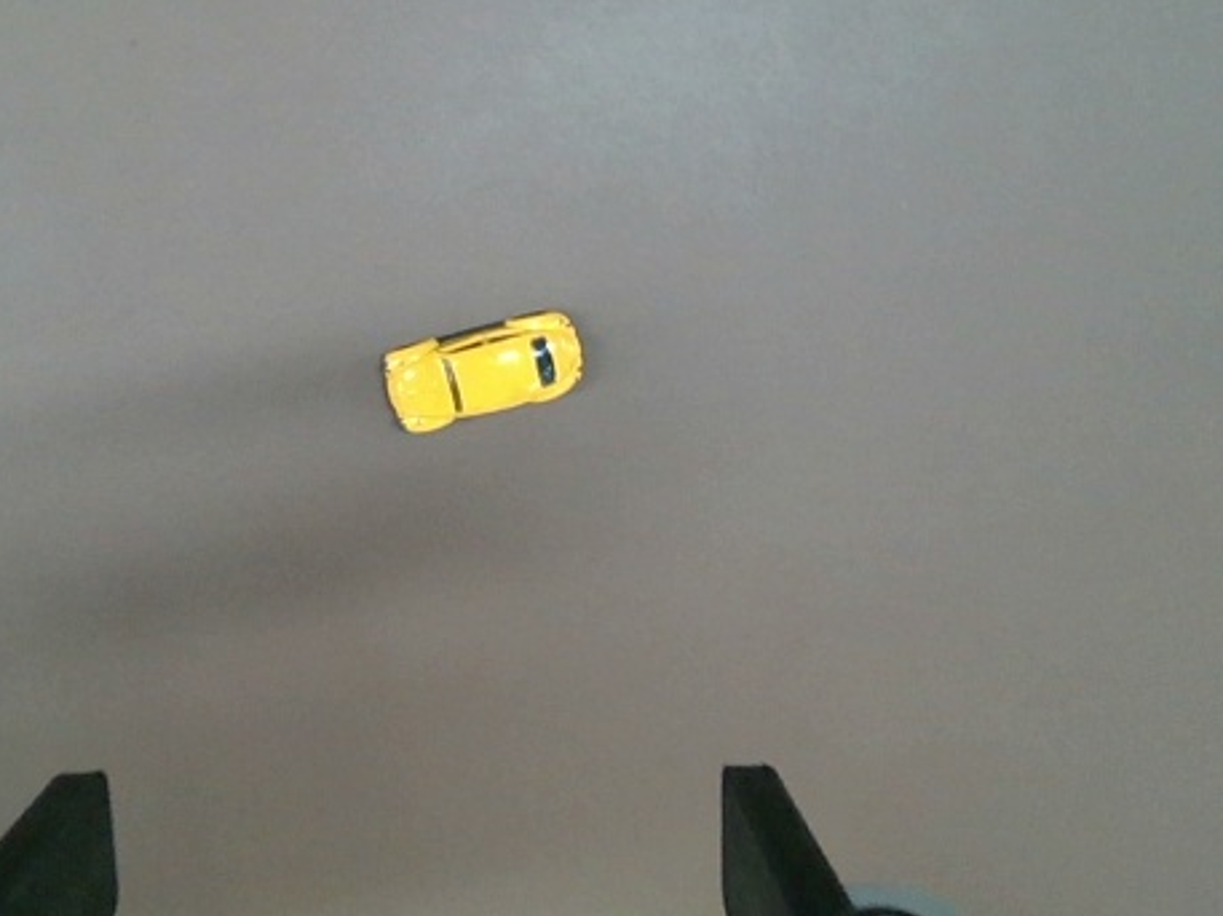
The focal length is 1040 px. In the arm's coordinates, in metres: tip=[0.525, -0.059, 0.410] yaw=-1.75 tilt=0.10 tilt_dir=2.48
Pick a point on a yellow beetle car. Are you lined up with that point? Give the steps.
Yellow beetle car: at (512, 362)
Spot straight below the gripper: (495, 369)
Offset right in the picture ~ 0.009 m
Offset up in the picture ~ 0.003 m
Picture right, in the arm's axes = (cos(yaw), sin(yaw)) = (cos(-1.75), sin(-1.75)) = (-0.178, -0.984)
Picture up, in the arm's axes = (-sin(yaw), cos(yaw)) = (0.984, -0.178)
Move = offset right * picture right + offset up * picture up = 0.009 * (-0.178, -0.984) + 0.003 * (0.984, -0.178) = (0.001, -0.009) m
Target = tip + move = (0.525, -0.059) + (0.001, -0.009) = (0.526, -0.068) m
Distance to move = sqrt(0.001**2 + (-0.009)**2) = 0.009 m
Lined up (within 0.02 m)? 0.009 < 0.02, so yes
